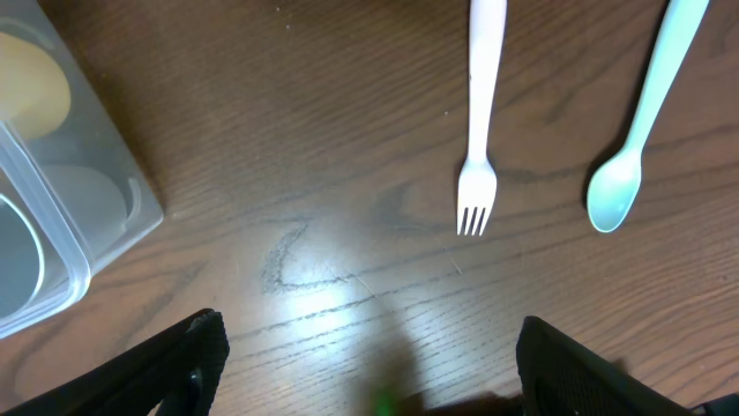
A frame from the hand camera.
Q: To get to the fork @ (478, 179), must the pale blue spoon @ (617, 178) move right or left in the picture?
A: left
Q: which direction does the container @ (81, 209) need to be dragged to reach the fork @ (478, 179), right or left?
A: right
